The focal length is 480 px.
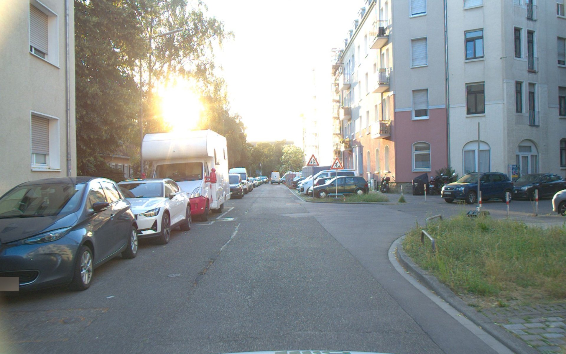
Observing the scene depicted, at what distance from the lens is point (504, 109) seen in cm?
3122

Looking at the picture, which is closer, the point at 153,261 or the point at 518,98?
the point at 153,261

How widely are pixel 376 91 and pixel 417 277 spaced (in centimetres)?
3114

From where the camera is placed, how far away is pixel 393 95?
3467cm

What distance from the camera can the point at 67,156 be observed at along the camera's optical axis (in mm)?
15458

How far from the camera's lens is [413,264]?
25.9 feet

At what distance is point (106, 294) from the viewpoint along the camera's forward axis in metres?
6.61

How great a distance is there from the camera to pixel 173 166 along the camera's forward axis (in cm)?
1705

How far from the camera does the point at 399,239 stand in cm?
1187

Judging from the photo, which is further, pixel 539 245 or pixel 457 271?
pixel 539 245

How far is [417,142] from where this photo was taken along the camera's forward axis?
111 feet

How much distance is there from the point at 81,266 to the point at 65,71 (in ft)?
35.9

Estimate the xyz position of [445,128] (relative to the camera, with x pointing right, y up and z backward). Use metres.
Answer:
(10.91, 3.02, -32.91)

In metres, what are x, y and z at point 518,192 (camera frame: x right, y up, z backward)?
(12.89, -0.96, -26.51)

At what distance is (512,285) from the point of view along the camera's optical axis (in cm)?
645

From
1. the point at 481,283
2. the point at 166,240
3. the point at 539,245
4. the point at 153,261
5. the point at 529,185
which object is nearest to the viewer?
the point at 481,283

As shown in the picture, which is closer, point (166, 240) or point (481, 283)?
point (481, 283)

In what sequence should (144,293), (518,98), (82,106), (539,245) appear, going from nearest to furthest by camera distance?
(144,293) → (539,245) → (82,106) → (518,98)

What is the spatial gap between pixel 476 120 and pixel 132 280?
2932 cm

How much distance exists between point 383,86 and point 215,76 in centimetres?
1285

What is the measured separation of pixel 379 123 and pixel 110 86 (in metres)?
19.9

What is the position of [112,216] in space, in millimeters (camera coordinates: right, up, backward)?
(-2945, -674, -8008)

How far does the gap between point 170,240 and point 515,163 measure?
26989 millimetres
